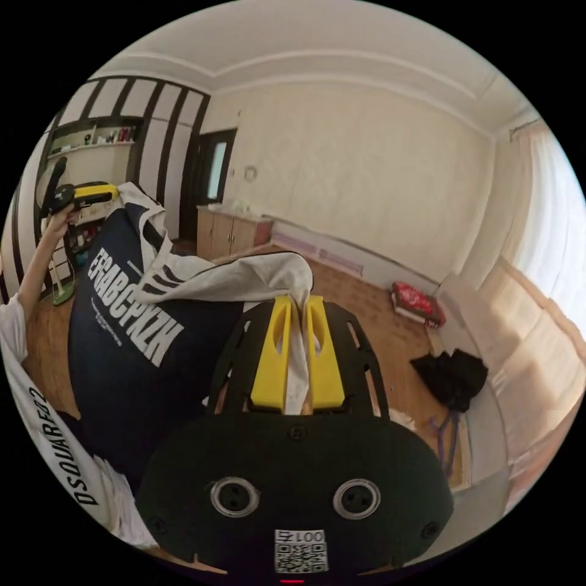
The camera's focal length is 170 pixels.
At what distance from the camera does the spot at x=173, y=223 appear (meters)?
Close to 2.685 m.
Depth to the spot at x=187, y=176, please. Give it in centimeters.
240.4 cm from the camera.
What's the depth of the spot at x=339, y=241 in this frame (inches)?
The camera is 80.2 in from the spot at x=339, y=241.
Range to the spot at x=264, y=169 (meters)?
About 1.985 m from the camera.
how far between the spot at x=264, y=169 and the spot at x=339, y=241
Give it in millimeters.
Approximately 1458 mm.
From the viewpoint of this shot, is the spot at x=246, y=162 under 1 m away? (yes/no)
No.
